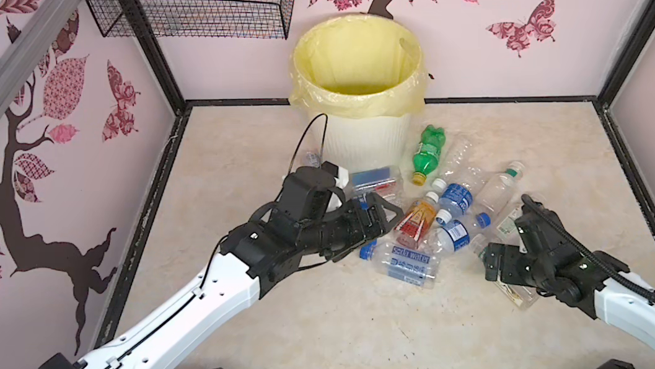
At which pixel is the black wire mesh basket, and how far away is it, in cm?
(111, 23), 90.0 cm
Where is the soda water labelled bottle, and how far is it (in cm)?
(410, 266), 87.4 cm
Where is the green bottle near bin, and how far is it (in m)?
(431, 140), 1.093 m
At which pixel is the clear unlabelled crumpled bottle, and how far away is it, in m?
(458, 160), 1.047 m
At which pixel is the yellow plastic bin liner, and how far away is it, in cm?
(347, 66), 107.9 cm
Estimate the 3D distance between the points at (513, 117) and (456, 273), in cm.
48.4
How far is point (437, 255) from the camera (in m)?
0.907
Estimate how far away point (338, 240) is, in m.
0.657
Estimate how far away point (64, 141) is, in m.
0.819
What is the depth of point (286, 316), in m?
0.876
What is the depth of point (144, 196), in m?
1.098
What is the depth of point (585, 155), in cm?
111.9
